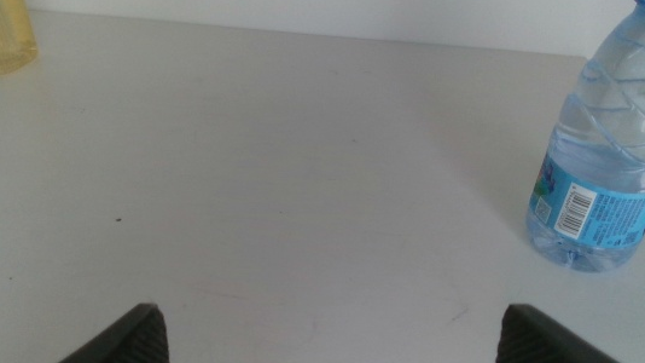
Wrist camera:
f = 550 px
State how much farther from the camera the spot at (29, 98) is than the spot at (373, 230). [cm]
Relative to the spot at (373, 230), the spot at (29, 98) is further back by 11.6 centimetres.
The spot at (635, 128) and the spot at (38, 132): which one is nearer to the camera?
Of the spot at (635, 128) and the spot at (38, 132), the camera is closer to the spot at (635, 128).
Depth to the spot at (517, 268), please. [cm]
The spot at (517, 268) appears at a camera distance of 33.8 centimetres.
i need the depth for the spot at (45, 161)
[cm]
The spot at (45, 161) lies at roughly 39.9 centimetres from the camera.
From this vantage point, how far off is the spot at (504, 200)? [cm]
Along the camera's viewing axis, the spot at (504, 200) is 39.3 centimetres out.
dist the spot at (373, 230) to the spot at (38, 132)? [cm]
The real-world distance between the spot at (373, 230) and the spot at (38, 132) is approximately 27.8 centimetres.
